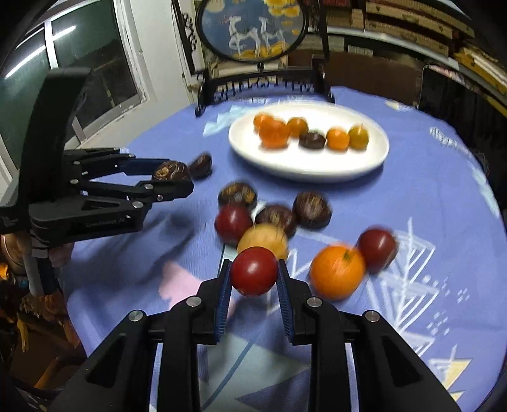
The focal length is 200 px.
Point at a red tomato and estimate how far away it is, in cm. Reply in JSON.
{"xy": [253, 271], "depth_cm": 10.4}
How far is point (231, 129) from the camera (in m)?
0.289
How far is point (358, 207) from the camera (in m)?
0.201
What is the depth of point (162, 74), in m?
1.016
